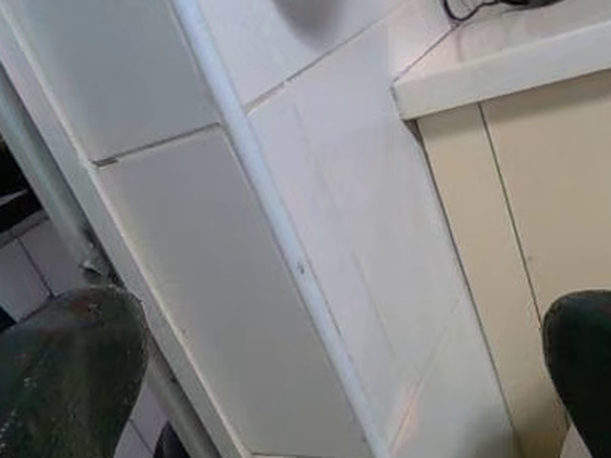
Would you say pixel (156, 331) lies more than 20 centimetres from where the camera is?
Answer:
yes
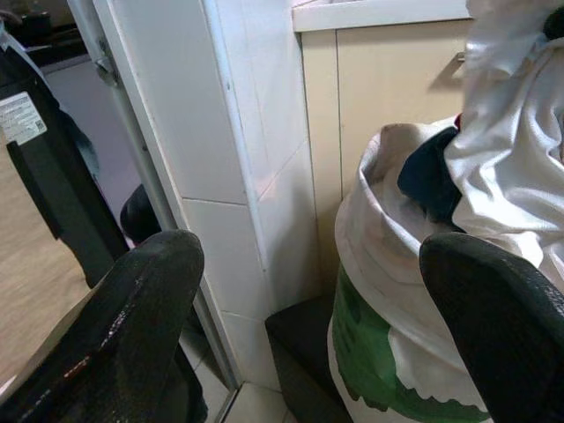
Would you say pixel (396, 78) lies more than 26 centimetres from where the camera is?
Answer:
yes
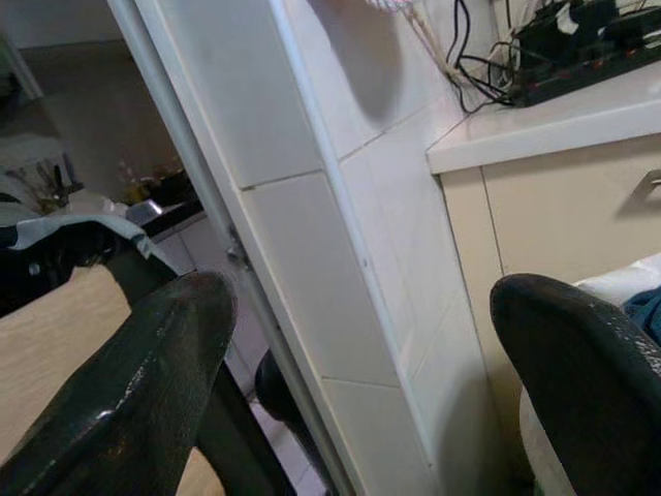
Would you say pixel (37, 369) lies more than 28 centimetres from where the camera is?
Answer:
yes
